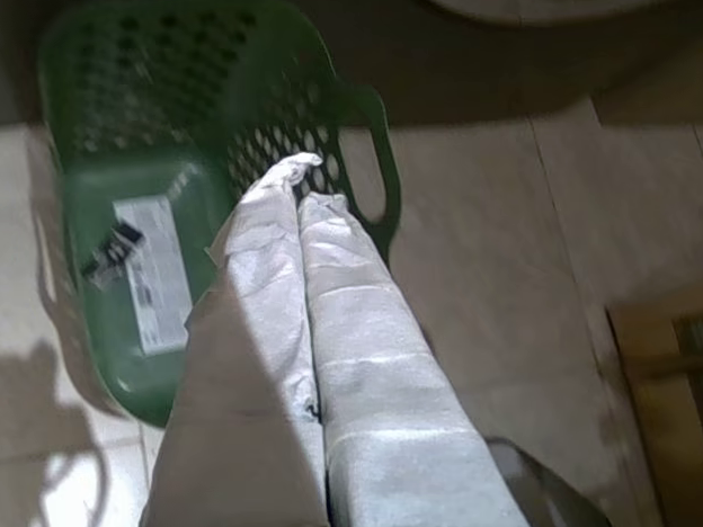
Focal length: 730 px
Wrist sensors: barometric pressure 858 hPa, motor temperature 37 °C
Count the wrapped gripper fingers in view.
Two fingers
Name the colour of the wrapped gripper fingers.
The wrapped gripper fingers are whitish-grey.
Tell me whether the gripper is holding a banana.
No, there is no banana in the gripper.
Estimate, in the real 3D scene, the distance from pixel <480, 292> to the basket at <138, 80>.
around 56.7 cm
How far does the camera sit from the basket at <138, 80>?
around 75.0 cm
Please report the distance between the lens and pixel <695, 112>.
around 124.6 cm
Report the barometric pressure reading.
The barometric pressure is 858 hPa.
